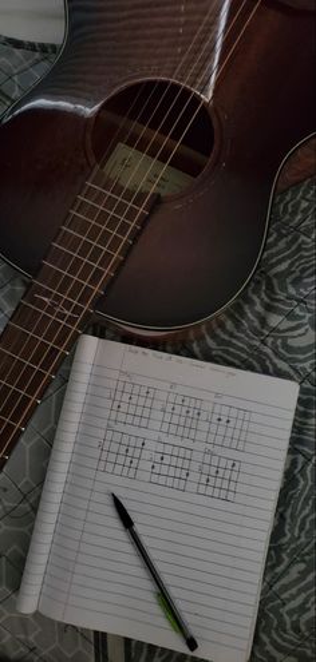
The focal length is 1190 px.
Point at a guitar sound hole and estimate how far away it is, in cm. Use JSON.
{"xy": [153, 137], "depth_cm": 99.4}
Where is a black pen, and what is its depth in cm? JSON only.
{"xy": [155, 577], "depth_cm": 97.6}
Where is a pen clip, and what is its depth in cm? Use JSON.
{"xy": [168, 611], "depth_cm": 97.2}
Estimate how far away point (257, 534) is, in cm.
98.8
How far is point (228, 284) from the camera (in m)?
0.96
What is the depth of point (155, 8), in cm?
97.7
